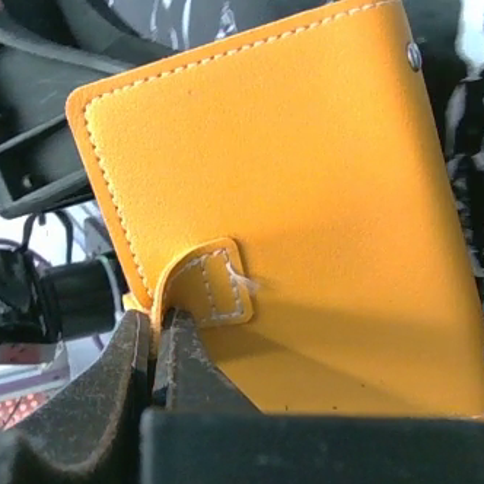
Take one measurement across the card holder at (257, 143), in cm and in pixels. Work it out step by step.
True span: about 7.6 cm
Opposite edges: (129, 303), (452, 199)
Span in pixels = sqrt((452 - 129)^2 + (303 - 199)^2) = 339 px
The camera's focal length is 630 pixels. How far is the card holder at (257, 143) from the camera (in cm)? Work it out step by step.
Depth = focal length * true span / span in pixels = 630 * 7.6 / 339 = 14.1 cm
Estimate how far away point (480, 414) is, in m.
0.144
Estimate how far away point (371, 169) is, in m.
0.136
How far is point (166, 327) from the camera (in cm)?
13.0
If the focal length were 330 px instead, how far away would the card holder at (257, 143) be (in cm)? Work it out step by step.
Depth = focal length * true span / span in pixels = 330 * 7.6 / 339 = 7.4 cm
